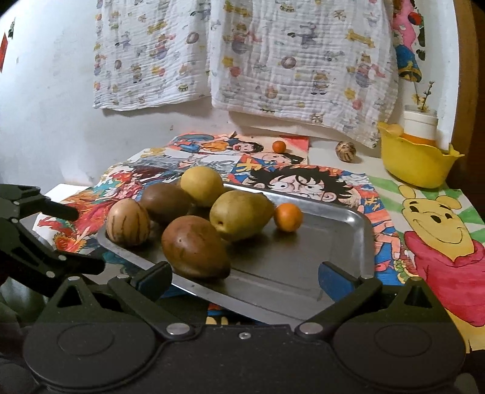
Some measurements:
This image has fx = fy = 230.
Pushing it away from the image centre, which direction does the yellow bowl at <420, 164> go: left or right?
right
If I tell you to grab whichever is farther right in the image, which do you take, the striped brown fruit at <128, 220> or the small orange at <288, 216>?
the small orange
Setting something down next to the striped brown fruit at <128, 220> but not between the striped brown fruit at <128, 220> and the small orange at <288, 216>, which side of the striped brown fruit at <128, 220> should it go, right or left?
left
